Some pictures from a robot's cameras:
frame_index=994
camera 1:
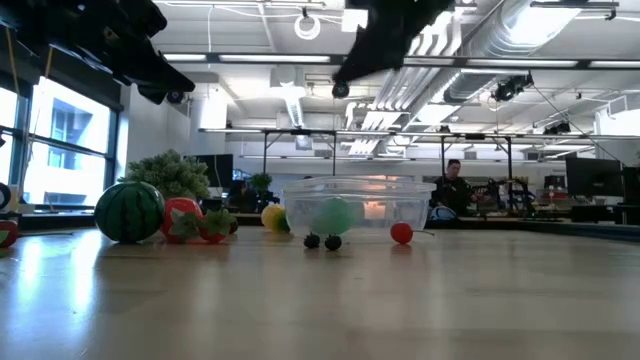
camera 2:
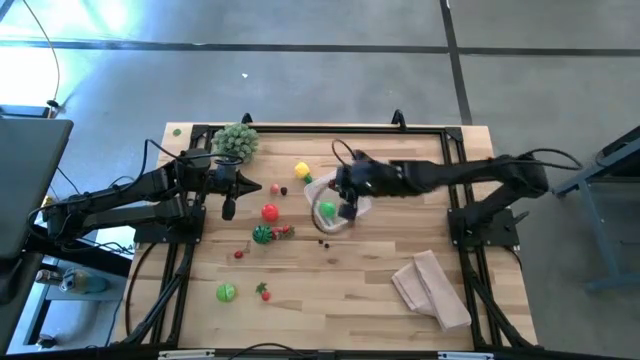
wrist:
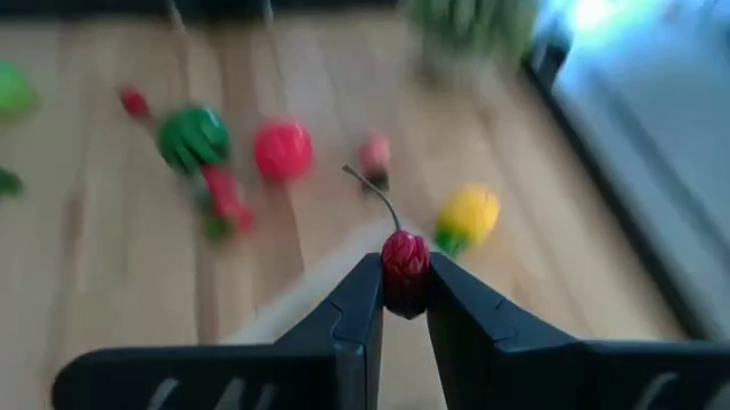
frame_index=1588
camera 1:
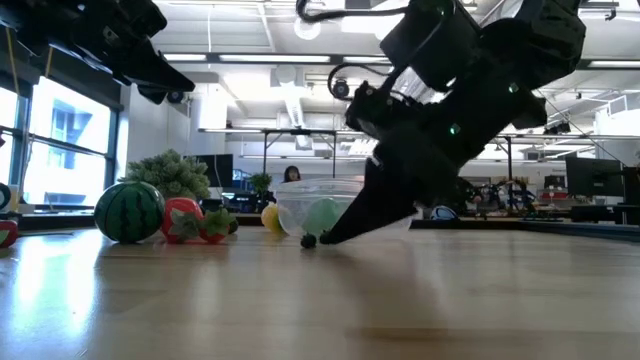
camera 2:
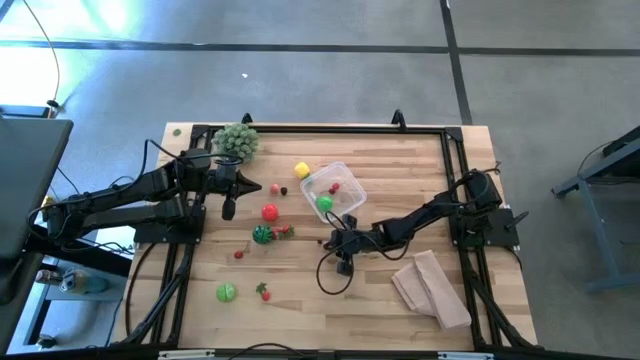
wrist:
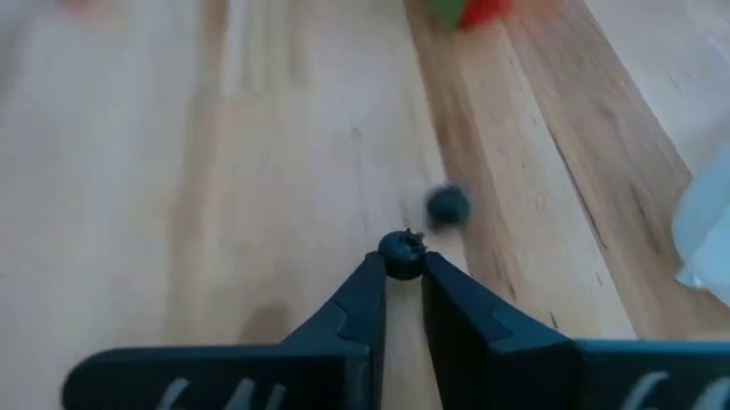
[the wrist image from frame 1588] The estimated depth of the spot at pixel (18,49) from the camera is 17.6 centimeters.
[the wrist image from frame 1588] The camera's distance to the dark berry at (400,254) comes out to 10.6 centimeters.
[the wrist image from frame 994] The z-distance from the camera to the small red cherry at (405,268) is 10.0 centimeters.
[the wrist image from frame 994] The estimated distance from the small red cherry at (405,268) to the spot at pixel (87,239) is 31.7 centimeters.
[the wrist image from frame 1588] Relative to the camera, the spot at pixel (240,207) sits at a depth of 13.2 centimeters.
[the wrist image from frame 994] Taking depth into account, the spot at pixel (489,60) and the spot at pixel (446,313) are 41.5 centimeters apart.
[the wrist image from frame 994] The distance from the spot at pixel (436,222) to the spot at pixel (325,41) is 28.2 centimeters.
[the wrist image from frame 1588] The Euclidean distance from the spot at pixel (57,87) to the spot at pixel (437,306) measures 19.0 centimeters.
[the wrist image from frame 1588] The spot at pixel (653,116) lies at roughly 14.5 centimeters from the camera.
